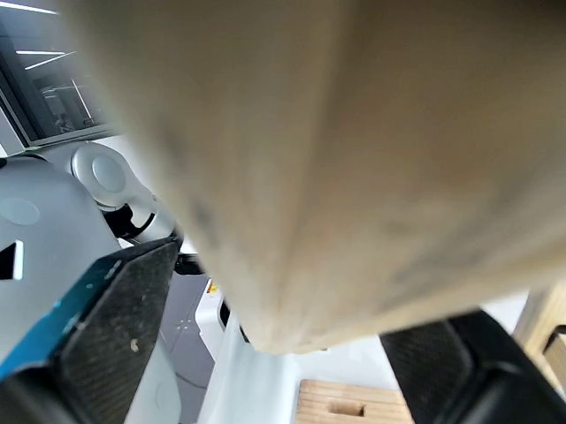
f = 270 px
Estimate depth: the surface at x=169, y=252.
96 mm.
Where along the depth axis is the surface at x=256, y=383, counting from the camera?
344 mm.
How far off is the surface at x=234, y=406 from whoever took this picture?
327 mm.
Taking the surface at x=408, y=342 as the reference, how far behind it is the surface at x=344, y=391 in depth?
219 mm.
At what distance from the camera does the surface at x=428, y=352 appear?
65 mm.
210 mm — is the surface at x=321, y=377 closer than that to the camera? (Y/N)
N.
